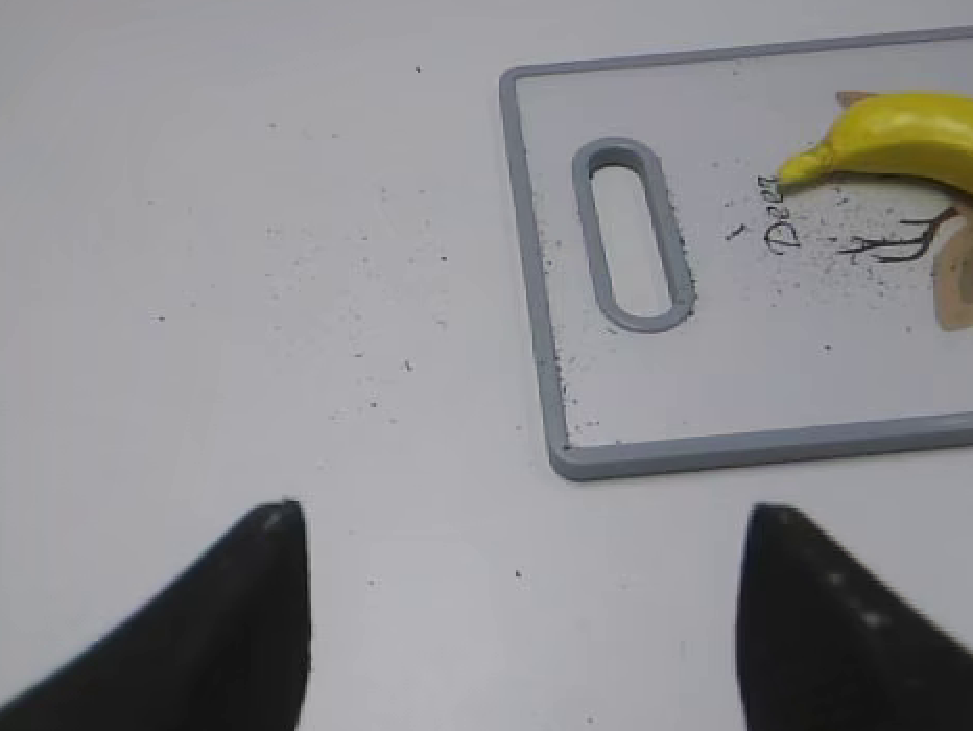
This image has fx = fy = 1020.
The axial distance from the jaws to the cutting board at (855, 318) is 28.1cm.
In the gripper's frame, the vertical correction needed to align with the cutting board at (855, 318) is 7.4cm down.
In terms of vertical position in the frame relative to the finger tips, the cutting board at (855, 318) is further up.
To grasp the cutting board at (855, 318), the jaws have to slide right.
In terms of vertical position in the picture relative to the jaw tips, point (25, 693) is further down.
